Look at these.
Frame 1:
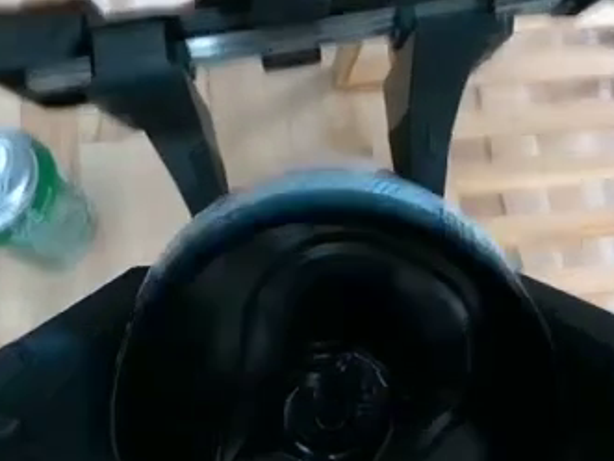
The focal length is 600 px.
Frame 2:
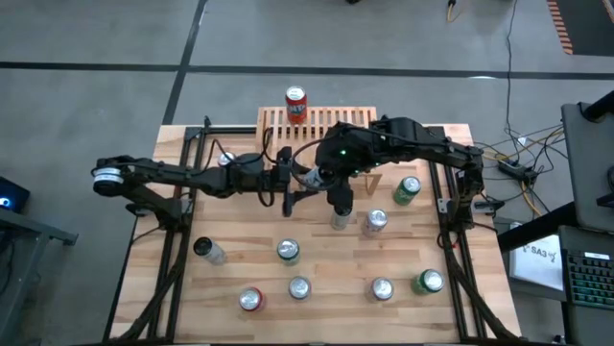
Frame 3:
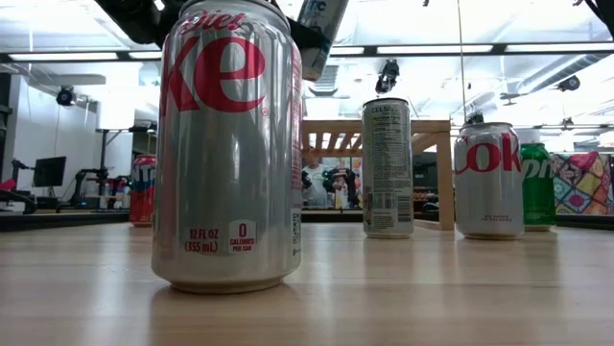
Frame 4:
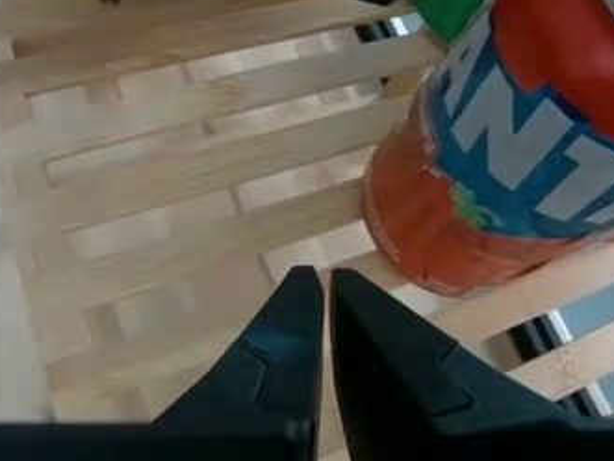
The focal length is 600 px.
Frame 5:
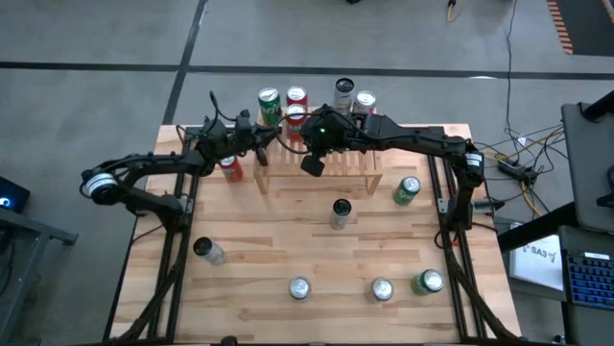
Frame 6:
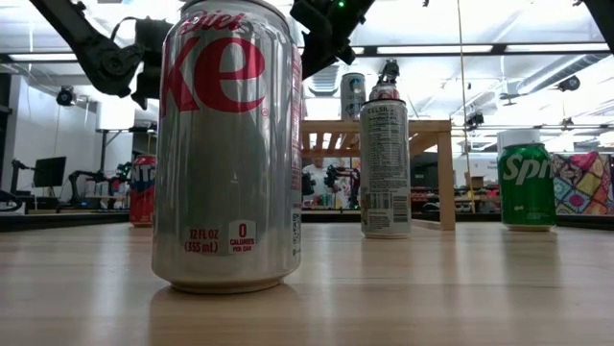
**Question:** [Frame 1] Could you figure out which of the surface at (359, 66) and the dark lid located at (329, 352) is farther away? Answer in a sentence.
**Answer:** Ranking the surface at (359, 66) and the dark lid located at (329, 352) by depth, the farther comes out as the surface at (359, 66).

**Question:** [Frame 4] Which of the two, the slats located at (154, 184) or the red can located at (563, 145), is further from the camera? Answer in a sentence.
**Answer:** Of the two, the slats located at (154, 184) and the red can located at (563, 145), the farther is the slats.

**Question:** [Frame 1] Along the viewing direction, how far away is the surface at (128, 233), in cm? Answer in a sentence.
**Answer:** From the lens, the surface at (128, 233) is about 43.2 cm away.

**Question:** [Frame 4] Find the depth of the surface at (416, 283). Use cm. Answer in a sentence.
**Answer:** The camera sees the surface at (416, 283) at a depth of 20.6 cm.

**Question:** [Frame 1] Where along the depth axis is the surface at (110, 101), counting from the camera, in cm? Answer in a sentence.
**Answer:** Along the camera's viewing axis, the surface at (110, 101) is 16.7 cm out.

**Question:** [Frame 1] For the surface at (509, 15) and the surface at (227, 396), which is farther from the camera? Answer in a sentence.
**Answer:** Ranking the surface at (509, 15) and the surface at (227, 396) by depth, the farther comes out as the surface at (509, 15).

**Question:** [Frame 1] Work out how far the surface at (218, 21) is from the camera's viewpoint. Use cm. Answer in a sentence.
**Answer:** From the lens, the surface at (218, 21) is about 17.5 cm away.

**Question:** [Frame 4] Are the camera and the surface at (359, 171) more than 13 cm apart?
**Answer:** yep

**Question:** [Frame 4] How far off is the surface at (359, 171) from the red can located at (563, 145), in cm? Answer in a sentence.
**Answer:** The distance separating the red can located at (563, 145) and the surface at (359, 171) is roughly 11.2 cm.

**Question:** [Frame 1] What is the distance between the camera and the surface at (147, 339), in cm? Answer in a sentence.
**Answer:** The image puts the surface at (147, 339) at a depth of 7.9 cm.

